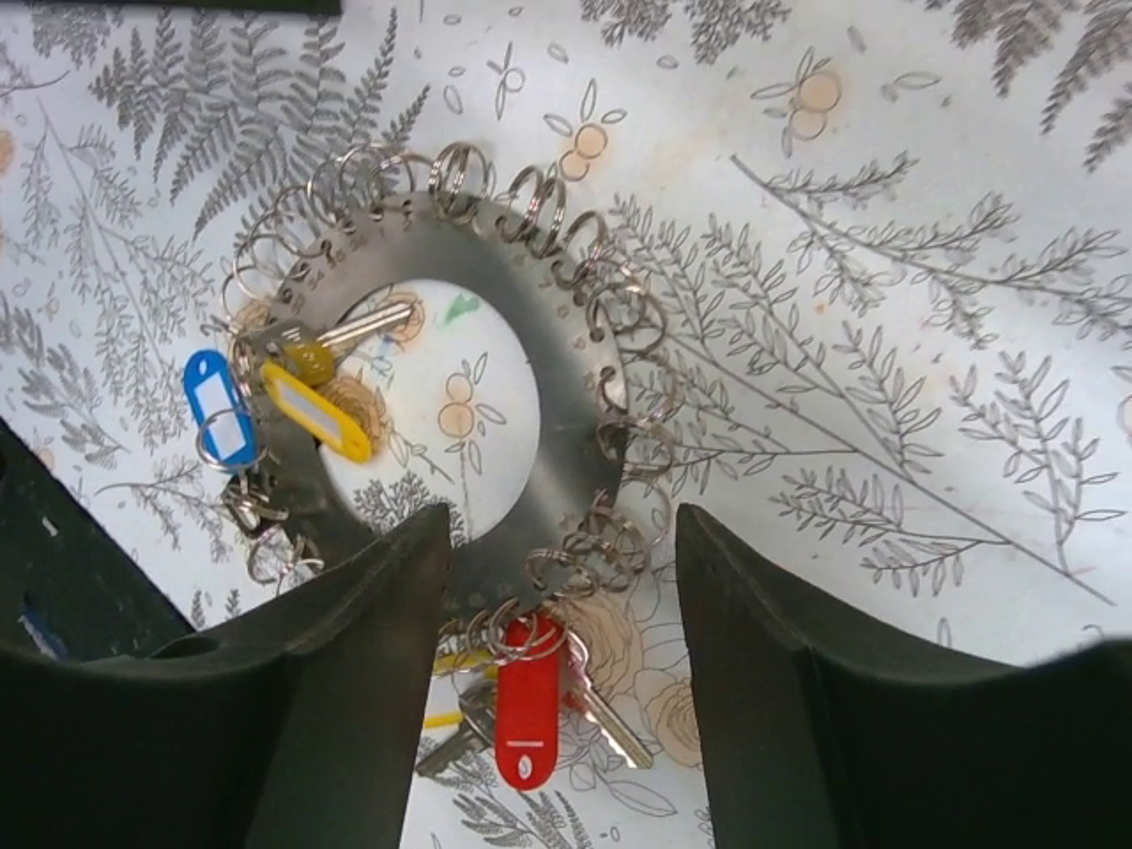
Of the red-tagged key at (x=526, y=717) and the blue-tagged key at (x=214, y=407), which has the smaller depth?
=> The red-tagged key is the nearer one.
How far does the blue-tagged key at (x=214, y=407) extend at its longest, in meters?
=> I'd say 0.047 m.
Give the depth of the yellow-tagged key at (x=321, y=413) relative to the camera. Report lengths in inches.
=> The camera is 8.8 in from the yellow-tagged key at (x=321, y=413).
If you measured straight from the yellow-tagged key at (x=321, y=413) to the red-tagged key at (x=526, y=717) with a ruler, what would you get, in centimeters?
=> Roughly 11.3 cm in a straight line.
